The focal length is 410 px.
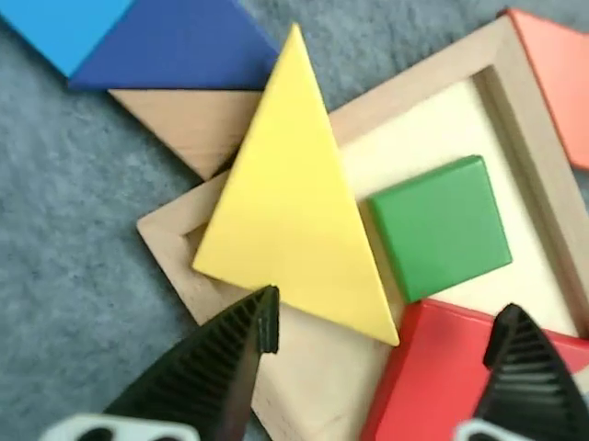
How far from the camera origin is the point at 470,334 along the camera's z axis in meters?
0.13

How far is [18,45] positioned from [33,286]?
0.227ft

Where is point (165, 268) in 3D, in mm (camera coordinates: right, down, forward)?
(-40, 14, 120)

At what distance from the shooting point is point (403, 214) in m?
0.12

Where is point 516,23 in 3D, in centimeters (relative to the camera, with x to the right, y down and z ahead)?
(5.9, -5.5, 11.6)

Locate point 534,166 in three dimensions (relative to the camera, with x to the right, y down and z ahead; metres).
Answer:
(0.068, -0.016, 0.125)

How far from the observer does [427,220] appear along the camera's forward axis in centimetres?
12.1

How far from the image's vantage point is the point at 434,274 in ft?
0.41

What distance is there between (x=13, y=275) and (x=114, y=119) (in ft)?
0.18

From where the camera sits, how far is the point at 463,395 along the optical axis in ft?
0.44

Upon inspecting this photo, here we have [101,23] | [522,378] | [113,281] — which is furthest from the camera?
[113,281]

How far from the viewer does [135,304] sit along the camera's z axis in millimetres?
129

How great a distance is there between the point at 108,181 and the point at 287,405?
0.297ft

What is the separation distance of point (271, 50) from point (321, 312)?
75 mm

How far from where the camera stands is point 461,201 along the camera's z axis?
12.1cm

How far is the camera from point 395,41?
12.3cm

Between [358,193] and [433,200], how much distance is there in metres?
0.02

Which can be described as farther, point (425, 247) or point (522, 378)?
point (425, 247)

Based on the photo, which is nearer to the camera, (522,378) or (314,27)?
(522,378)

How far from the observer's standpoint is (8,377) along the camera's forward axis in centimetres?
12.9

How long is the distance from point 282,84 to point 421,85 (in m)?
0.04

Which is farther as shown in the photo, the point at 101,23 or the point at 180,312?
the point at 180,312

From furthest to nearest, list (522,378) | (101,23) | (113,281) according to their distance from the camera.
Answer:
1. (113,281)
2. (101,23)
3. (522,378)
